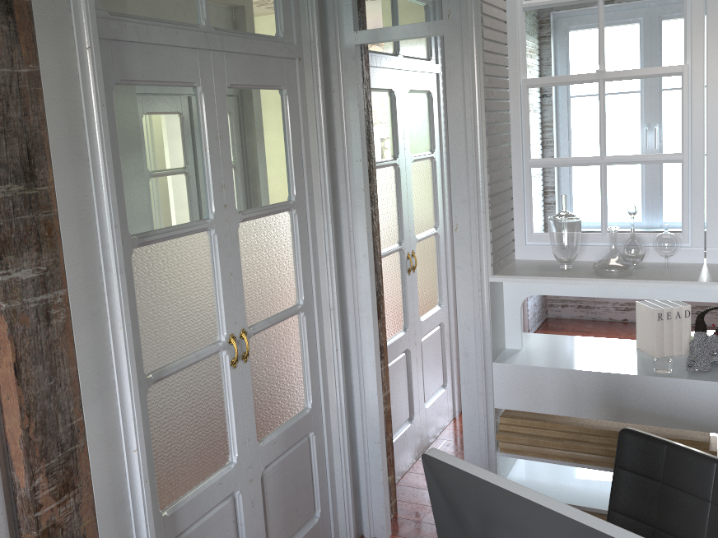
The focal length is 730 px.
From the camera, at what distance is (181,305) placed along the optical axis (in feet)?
7.48

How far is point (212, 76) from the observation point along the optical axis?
2.35 m

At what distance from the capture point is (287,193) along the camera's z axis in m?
2.80

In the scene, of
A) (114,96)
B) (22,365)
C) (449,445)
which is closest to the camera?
(22,365)

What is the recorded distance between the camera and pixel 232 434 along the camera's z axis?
8.30 ft

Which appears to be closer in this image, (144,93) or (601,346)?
(144,93)

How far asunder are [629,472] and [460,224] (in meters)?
1.13

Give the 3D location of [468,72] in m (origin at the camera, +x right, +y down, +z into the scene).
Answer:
(0.40, -0.73, 2.67)

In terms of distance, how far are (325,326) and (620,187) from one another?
131cm

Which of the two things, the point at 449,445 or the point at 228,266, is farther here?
the point at 449,445

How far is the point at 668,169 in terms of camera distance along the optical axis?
278cm

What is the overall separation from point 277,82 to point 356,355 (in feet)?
3.91

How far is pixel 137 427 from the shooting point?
2011 mm

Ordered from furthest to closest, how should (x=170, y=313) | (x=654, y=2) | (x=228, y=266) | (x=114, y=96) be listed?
(x=654, y=2)
(x=228, y=266)
(x=170, y=313)
(x=114, y=96)

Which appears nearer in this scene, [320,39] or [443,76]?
[320,39]

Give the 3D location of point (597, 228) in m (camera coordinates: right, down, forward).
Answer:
(0.97, -0.17, 2.95)

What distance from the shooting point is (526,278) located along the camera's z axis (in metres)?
2.76

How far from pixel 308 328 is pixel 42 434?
1.31 meters

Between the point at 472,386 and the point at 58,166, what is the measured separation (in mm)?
1815

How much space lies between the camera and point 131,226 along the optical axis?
2.08 metres

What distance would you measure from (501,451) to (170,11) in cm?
204

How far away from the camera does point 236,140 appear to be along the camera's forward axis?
2.50 metres

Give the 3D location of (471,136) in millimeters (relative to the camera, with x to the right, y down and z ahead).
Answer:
(422, -497, 2716)
